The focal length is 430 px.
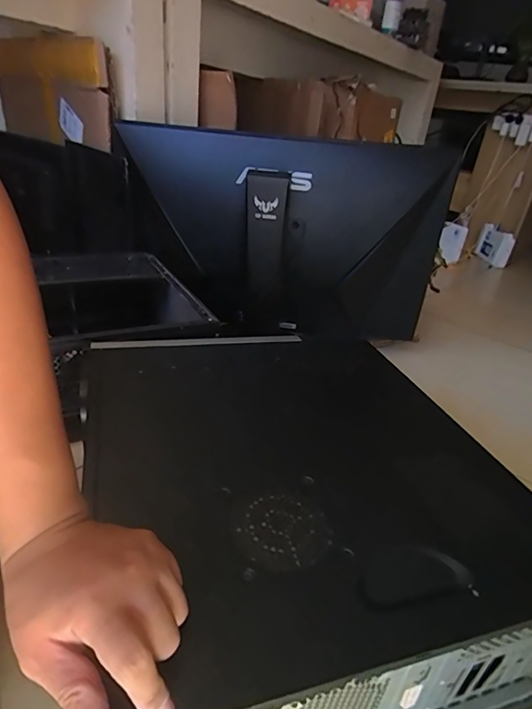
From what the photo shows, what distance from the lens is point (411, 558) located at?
0.335 meters

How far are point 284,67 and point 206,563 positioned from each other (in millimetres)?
1348

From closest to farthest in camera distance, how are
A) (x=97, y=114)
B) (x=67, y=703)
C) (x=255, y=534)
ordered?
(x=67, y=703)
(x=255, y=534)
(x=97, y=114)

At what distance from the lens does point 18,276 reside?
259 millimetres

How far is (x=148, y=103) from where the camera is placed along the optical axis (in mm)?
905

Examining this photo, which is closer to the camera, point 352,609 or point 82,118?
point 352,609

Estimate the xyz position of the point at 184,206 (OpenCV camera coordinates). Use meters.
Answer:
(-0.162, -0.297, 0.862)

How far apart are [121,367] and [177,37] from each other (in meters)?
0.744

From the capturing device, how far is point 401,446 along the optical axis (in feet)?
1.612

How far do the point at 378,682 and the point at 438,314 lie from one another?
43.27 inches

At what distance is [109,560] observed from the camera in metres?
0.249

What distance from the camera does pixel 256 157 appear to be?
798mm

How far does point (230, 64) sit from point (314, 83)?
0.285 m

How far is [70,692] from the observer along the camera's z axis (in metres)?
0.222

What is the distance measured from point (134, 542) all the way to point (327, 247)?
822 millimetres

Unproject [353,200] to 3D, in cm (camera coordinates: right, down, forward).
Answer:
(17.9, -31.4, 87.7)

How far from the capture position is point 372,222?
894 millimetres

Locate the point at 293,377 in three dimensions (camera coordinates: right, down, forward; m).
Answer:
(0.037, 0.031, 0.579)

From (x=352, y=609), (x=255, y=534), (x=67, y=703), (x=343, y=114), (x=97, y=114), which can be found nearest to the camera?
(x=67, y=703)

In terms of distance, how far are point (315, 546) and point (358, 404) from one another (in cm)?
23.7

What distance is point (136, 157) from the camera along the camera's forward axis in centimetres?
84.3
